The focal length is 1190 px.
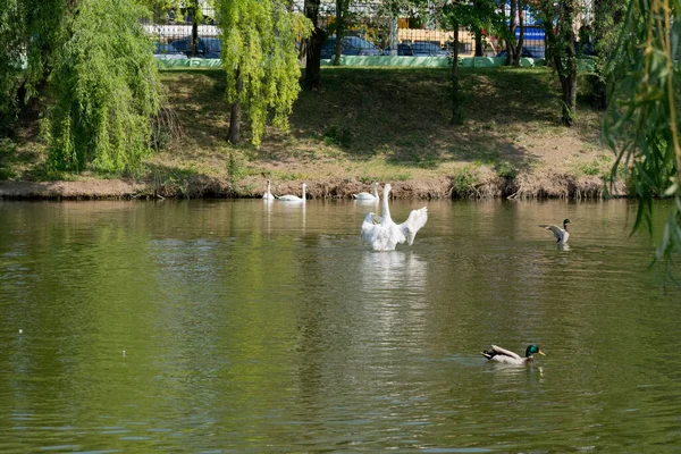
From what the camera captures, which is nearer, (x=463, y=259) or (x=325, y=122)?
(x=463, y=259)

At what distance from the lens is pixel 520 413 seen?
14.1 metres

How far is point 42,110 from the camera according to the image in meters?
46.7

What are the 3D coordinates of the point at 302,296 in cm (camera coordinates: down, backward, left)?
(129, -2194, 70)

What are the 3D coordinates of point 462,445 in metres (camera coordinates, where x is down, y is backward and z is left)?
(2.34, -12.74, -1.31)

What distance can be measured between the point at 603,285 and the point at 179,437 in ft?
41.4

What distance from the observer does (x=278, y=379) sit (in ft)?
51.3

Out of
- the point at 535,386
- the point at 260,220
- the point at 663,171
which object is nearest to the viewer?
the point at 663,171

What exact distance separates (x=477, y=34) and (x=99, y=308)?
33332 millimetres

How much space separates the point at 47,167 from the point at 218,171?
21.7 feet

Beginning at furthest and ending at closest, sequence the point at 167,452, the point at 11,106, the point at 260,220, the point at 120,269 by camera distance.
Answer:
the point at 11,106 > the point at 260,220 > the point at 120,269 > the point at 167,452

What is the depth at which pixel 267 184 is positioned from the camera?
144 feet

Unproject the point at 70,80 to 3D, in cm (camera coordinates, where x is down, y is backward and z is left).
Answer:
(-473, -3831, 868)

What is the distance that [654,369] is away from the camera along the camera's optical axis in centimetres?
1612

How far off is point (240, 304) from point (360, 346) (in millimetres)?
4115

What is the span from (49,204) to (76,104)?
3686mm

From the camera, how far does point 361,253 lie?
28.2 m

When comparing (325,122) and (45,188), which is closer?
(45,188)

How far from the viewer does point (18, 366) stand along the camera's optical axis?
53.7ft

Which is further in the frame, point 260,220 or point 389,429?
point 260,220

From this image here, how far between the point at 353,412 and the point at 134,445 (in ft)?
8.87

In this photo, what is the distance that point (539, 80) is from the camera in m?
56.1

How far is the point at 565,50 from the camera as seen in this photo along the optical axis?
50.0m
